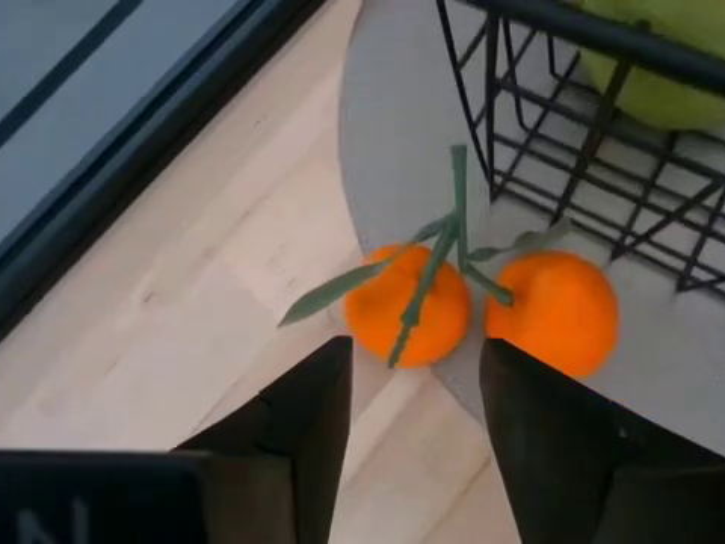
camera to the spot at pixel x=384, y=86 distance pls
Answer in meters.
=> Roughly 0.245 m
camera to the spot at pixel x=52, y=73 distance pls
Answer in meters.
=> Roughly 1.541 m
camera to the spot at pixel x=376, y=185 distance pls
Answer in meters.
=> Roughly 0.230 m
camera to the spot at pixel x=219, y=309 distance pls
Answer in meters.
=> Roughly 0.225 m
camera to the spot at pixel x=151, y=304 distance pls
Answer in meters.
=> Roughly 0.233 m
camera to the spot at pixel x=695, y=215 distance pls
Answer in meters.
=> Roughly 0.198 m
